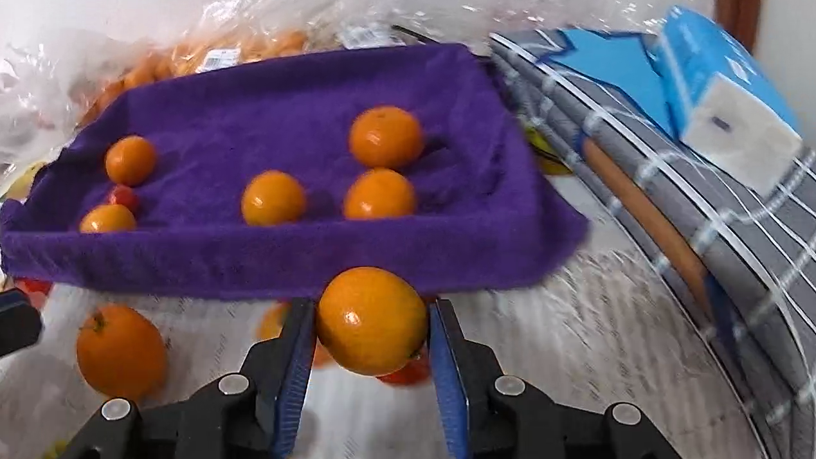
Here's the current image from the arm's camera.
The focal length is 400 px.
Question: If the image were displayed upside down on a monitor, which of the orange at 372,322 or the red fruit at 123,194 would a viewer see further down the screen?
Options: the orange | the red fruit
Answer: the red fruit

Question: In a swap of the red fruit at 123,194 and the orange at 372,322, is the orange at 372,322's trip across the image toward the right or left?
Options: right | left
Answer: left

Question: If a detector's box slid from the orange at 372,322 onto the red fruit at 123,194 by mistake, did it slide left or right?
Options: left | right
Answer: left

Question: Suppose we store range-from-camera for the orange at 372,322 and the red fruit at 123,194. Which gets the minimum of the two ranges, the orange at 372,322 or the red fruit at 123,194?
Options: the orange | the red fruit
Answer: the orange

